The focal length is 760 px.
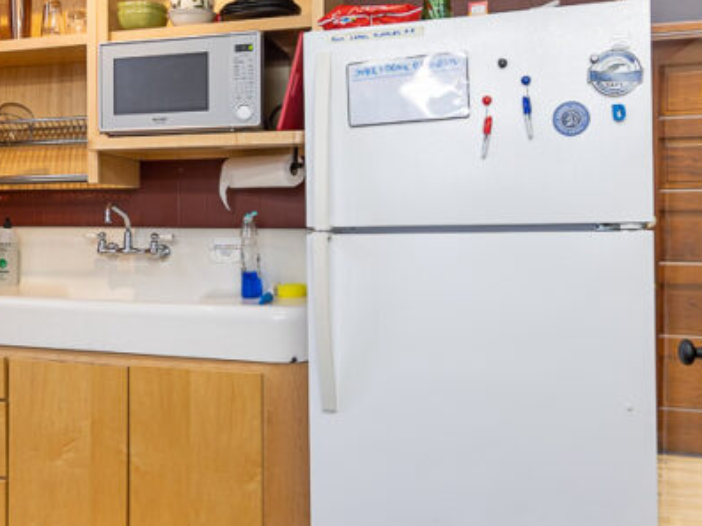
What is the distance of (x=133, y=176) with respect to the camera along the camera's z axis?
279cm

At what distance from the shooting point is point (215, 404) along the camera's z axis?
2245mm

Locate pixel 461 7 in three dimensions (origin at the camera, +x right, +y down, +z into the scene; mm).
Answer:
(352, -866, 2652)

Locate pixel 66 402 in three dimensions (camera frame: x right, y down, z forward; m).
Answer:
(-0.91, 0.45, 2.33)

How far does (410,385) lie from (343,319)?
0.75 ft

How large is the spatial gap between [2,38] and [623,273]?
2342mm

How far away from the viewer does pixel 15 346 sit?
93.2 inches

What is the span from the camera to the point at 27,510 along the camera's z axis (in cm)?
236

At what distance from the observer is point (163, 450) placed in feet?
7.47

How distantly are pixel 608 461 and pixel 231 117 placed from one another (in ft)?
4.76

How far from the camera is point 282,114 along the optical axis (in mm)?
2409

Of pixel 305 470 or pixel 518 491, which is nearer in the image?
pixel 518 491

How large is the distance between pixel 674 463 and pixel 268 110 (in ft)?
5.28

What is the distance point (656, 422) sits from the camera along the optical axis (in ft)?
6.02

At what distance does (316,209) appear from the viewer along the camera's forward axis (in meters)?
1.93

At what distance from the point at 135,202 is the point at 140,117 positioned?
475 millimetres

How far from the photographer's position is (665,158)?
1.99 meters

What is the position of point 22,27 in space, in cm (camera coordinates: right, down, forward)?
(-127, -90, 276)

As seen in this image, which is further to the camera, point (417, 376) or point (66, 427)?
point (66, 427)

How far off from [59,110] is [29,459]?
1.38 metres

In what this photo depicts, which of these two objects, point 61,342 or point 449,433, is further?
point 61,342
